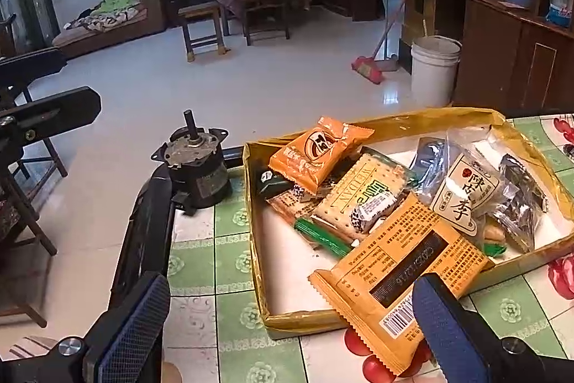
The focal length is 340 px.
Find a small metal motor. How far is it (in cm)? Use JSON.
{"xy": [192, 154], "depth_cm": 30.6}
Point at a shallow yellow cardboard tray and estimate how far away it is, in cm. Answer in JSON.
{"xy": [425, 122], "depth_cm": 34.4}
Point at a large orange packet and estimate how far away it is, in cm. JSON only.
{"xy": [367, 286], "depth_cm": 18.9}
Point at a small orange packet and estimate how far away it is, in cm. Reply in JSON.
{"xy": [306, 159], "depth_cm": 29.6}
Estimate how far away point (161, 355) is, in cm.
21.1
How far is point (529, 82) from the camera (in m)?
1.19
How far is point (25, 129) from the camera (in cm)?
11.3
